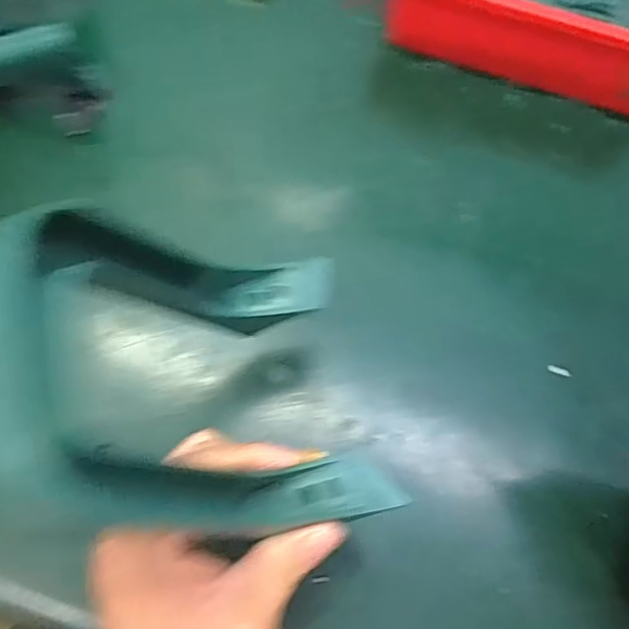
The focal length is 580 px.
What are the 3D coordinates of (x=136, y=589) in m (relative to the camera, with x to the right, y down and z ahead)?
(-0.066, 0.101, 0.219)

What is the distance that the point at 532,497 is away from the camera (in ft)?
1.09

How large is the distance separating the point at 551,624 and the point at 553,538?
0.143ft

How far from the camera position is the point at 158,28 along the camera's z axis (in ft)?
1.57

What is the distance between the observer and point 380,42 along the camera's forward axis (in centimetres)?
47.2

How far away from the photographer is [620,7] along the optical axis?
1.473 feet

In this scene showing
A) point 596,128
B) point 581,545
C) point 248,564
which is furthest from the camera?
point 596,128

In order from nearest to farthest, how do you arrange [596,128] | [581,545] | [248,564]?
1. [248,564]
2. [581,545]
3. [596,128]

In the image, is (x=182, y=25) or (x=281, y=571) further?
(x=182, y=25)

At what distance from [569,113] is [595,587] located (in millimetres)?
342

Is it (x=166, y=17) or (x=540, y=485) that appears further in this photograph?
(x=166, y=17)

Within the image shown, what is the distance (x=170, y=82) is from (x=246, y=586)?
16.37 inches

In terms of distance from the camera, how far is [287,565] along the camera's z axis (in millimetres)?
237

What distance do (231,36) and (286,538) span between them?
420 mm

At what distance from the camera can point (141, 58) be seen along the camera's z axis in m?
0.48

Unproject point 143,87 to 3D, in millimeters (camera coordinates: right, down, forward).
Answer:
(-147, -196, 488)

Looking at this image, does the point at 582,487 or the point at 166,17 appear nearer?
the point at 582,487

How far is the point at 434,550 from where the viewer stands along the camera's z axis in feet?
1.08

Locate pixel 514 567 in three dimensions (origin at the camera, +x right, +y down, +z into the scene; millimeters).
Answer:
(111, 140, 324)

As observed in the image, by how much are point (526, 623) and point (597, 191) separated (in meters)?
0.32

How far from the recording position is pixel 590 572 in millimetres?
329

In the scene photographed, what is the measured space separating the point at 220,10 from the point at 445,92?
8.07 inches

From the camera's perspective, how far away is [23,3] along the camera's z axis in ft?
1.40
